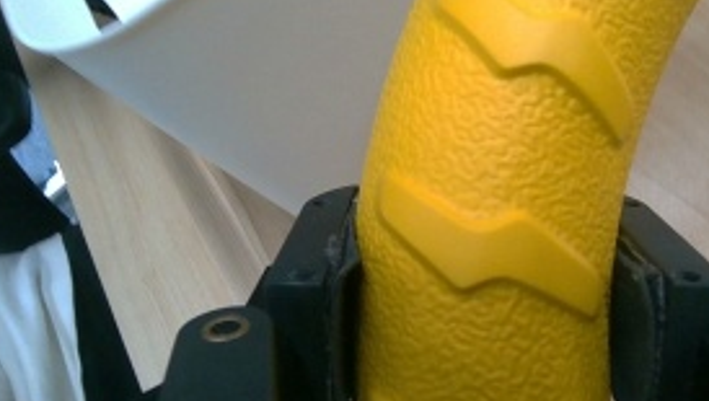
* **camera-nearest of the surface at 342,347 and the surface at 125,293:** surface at 342,347
* **the surface at 203,291 minus the surface at 454,169 depth (millimeters):** 229
* **sensor-to-surface at 534,303 distance (millimeters):** 66
